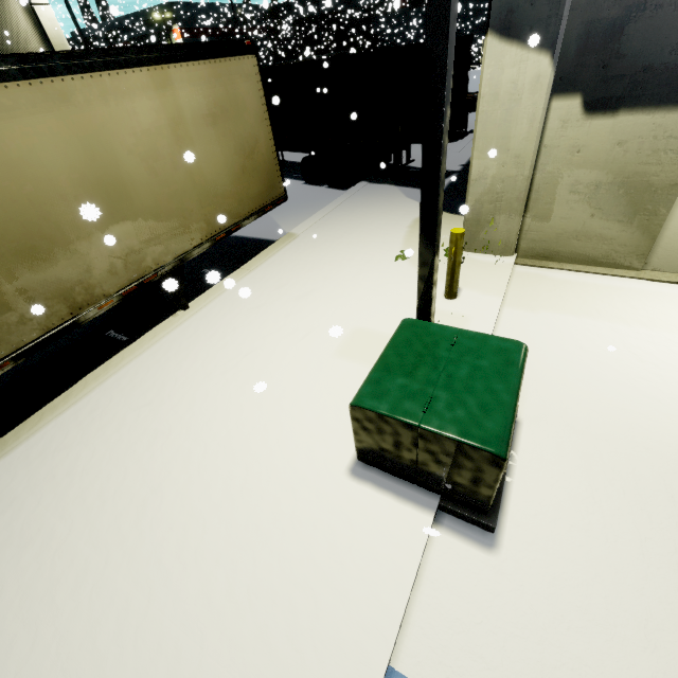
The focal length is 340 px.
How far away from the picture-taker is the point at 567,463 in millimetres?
3506

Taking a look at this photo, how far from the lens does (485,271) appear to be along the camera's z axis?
6.24 meters

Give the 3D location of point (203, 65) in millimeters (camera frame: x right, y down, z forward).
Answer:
(-2163, -4386, 5430)

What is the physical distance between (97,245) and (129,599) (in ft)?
13.9

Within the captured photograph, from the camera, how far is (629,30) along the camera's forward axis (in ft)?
14.2

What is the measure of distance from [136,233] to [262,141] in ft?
10.9

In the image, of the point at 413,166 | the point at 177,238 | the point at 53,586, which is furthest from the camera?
the point at 413,166

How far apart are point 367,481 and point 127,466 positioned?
277 centimetres

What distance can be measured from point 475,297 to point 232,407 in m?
4.18

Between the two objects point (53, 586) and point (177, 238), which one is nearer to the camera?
point (53, 586)

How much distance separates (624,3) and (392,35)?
62.4m

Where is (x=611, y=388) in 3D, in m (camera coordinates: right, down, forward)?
(3.34, 0.60, 4.14)

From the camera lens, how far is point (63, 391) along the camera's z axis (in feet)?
18.0

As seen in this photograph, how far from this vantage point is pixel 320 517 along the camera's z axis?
10.6 ft

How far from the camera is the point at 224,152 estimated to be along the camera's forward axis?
612 cm

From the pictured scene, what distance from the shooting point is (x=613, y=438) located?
12.0 feet

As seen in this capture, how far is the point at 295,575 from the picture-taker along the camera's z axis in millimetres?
2893

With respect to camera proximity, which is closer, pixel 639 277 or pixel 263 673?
pixel 263 673

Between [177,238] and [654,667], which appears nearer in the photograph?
[654,667]

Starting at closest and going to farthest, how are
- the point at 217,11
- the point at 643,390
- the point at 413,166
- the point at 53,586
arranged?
the point at 53,586 < the point at 643,390 < the point at 413,166 < the point at 217,11

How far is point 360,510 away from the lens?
10.6 feet

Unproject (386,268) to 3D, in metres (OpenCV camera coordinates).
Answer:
(0.94, -1.40, 6.76)

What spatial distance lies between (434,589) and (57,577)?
133 inches
